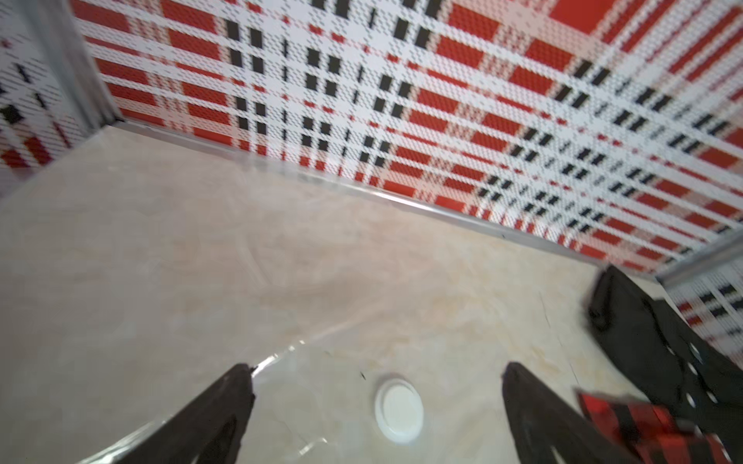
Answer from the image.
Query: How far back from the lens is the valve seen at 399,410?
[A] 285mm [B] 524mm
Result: [A]
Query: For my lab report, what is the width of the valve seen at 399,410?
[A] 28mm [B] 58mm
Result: [B]
